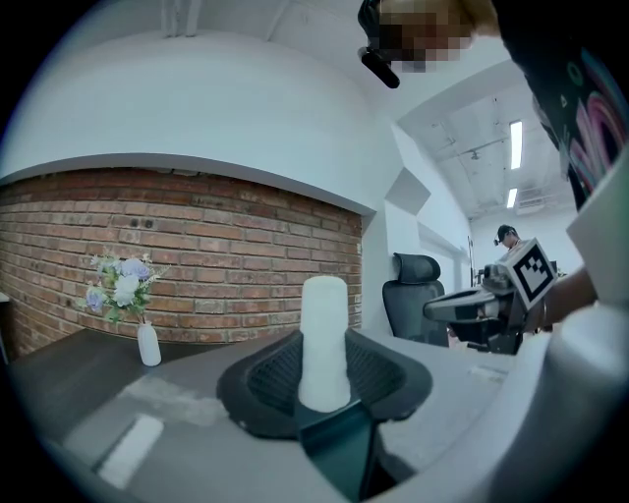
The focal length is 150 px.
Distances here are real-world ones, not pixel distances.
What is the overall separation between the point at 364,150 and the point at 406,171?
0.323 meters

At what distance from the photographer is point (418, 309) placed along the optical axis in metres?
0.626

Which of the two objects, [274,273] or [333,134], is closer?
[274,273]

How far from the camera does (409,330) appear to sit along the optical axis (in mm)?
572

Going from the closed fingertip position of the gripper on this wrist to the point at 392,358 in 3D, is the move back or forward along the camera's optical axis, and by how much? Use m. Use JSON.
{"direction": "back", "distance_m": 0.047}

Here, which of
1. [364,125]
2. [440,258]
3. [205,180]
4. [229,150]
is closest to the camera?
[229,150]

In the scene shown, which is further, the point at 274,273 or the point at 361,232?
the point at 361,232

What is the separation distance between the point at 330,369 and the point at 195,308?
23.13 inches

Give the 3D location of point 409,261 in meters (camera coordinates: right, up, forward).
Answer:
(0.446, -0.029, 0.660)

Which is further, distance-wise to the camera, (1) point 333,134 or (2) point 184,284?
(1) point 333,134

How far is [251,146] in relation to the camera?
45.9 cm

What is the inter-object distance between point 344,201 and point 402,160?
0.400m

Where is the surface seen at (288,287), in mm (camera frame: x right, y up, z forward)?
(-132, -139, 635)

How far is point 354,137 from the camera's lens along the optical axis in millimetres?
782

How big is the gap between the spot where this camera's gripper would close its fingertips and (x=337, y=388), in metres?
0.053

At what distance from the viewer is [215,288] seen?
484mm

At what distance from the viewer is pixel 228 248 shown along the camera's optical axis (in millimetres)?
524

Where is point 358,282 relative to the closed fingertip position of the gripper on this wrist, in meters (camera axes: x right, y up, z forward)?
(0.227, -0.104, 0.738)

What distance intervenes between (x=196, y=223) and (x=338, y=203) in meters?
0.652

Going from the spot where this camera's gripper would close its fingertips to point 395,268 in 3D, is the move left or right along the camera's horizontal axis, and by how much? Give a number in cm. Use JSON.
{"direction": "right", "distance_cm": 40.1}

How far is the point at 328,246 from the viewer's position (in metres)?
0.767

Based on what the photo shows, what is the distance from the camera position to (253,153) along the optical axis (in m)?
0.463

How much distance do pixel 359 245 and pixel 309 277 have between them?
15.32 inches

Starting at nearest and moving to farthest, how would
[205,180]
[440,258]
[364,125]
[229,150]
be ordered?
[229,150] < [205,180] < [364,125] < [440,258]

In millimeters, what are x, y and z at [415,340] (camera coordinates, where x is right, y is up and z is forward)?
(451, -396, 562)

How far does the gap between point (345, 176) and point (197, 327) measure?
3.078 feet

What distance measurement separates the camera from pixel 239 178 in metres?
0.516
